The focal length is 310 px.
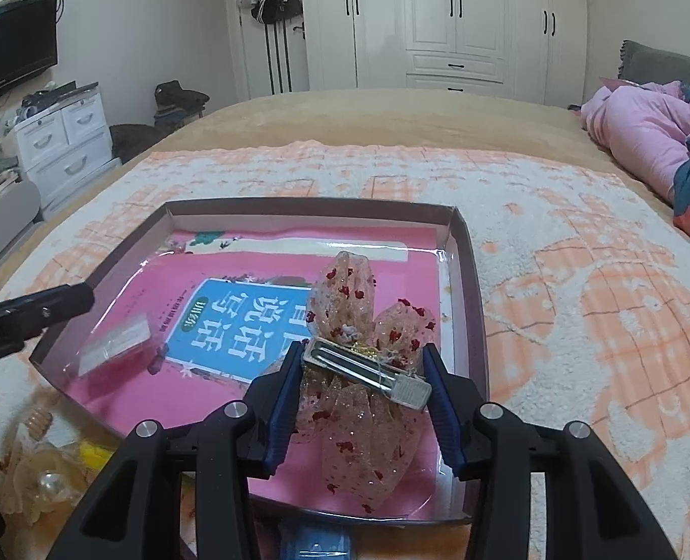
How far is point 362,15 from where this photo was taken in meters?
1.76

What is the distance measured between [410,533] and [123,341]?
0.692 feet

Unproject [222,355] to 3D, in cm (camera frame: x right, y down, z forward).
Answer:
(-8.1, 4.9, 18.7)

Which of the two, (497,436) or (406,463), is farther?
(406,463)

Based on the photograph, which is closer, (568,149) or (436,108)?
(568,149)

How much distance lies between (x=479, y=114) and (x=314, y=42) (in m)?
1.96

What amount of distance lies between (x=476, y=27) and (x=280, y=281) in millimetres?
2626

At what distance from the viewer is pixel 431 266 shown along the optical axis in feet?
0.80

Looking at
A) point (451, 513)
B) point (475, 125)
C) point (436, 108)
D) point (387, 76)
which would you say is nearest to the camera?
point (451, 513)

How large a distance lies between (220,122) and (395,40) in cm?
184.9

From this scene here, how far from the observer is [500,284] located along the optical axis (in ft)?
0.71

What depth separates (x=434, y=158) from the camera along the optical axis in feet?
1.39

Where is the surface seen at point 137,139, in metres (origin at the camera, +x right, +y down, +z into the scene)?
(-1.131, -0.745, 1.261)

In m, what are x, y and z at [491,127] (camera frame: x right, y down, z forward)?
(0.369, -0.392, 0.657)

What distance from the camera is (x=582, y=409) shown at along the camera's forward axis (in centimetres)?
13.0

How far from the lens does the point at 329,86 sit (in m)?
2.21

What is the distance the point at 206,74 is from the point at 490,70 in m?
2.52

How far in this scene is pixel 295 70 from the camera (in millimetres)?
2539

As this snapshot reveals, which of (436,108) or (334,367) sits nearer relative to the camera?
(334,367)

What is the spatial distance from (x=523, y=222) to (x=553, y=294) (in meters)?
0.10

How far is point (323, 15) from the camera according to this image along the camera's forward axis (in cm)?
179.2

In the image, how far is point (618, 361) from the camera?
0.480 feet

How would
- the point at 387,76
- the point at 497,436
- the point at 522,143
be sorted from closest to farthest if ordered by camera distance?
the point at 497,436 → the point at 522,143 → the point at 387,76
